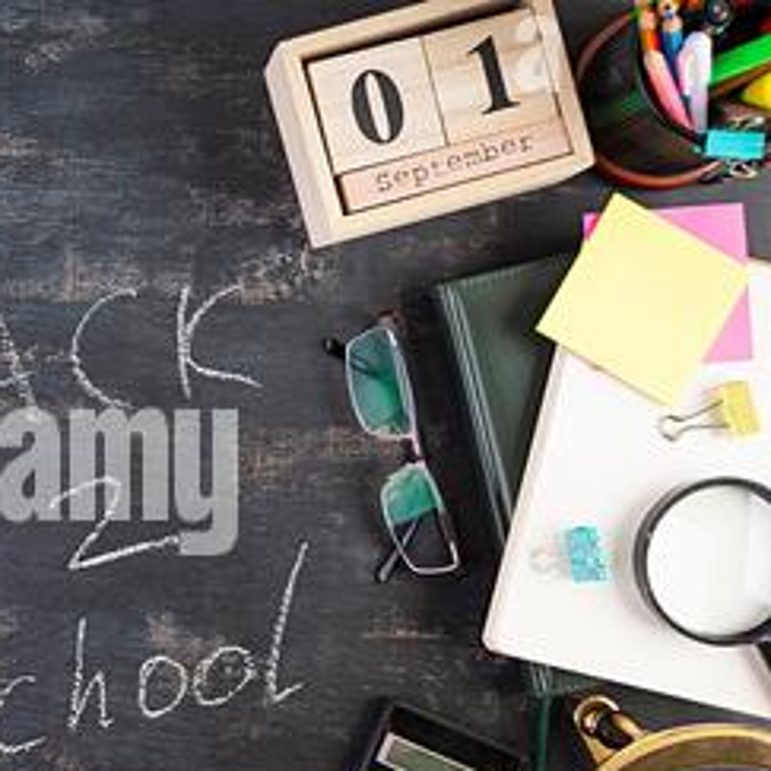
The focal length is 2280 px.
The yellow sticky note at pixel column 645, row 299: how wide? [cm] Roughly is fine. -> Looks like 8 cm.
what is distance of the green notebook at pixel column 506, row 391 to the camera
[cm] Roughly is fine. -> It's about 113 cm away.
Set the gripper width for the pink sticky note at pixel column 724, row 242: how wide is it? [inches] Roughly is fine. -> Somewhere near 3 in.
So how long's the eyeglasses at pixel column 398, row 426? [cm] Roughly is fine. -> About 13 cm, I think.
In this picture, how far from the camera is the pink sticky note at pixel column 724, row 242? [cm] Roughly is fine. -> 113 cm.
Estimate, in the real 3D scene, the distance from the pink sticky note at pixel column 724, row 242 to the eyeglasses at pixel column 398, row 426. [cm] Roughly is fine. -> I get 18 cm.
